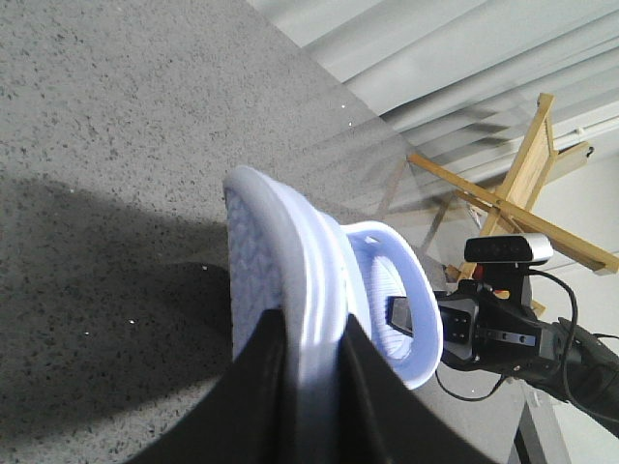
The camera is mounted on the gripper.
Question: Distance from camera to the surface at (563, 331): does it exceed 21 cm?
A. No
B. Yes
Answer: B.

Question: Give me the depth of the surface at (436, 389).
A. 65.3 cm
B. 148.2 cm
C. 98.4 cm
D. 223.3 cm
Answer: A.

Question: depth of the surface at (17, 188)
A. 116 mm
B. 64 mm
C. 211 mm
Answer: C.

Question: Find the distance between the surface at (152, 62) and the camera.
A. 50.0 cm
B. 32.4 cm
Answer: B.

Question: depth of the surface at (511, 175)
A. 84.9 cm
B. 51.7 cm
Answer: A.

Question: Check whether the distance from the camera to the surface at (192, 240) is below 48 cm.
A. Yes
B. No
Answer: A.

